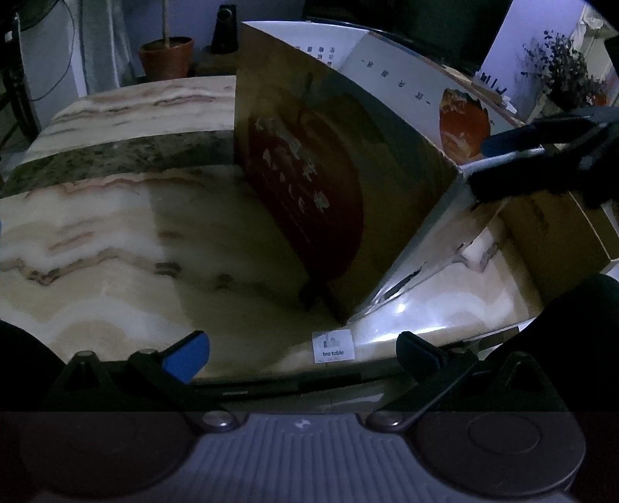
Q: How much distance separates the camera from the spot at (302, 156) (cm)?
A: 24.3 cm
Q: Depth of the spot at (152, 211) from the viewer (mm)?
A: 346 mm
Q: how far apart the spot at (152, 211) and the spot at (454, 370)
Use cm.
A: 38.2 cm
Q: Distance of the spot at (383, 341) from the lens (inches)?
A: 12.0 in
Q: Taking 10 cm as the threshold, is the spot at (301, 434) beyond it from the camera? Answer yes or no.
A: no
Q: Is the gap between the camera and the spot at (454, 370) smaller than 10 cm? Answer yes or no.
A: yes
